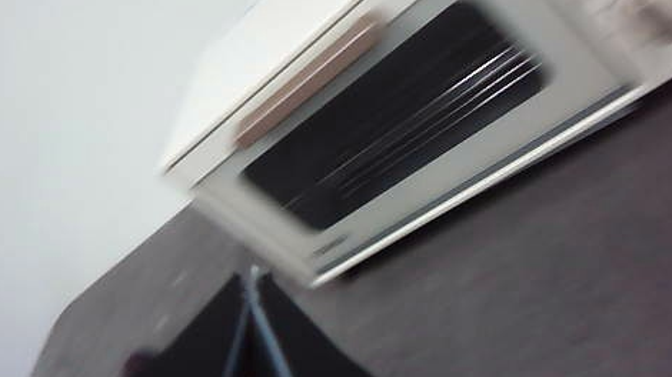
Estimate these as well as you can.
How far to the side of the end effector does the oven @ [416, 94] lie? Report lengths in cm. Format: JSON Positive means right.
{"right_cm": 11.0}
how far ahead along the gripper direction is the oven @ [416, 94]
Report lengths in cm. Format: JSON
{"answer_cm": 30.8}
